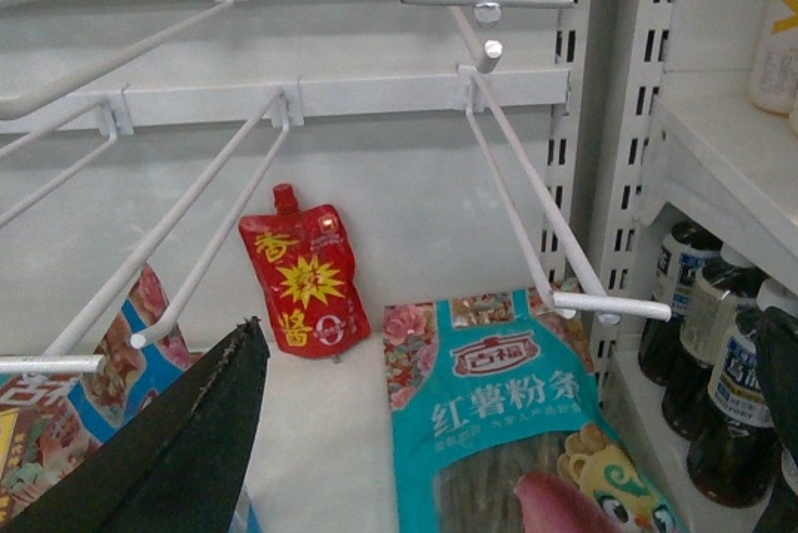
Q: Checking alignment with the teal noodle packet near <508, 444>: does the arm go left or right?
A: right
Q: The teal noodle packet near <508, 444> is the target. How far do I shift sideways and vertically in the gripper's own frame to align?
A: right by 3.2 centimeters, then down by 29.8 centimeters
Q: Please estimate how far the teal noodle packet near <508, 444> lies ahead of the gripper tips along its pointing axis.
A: 21.8 centimeters
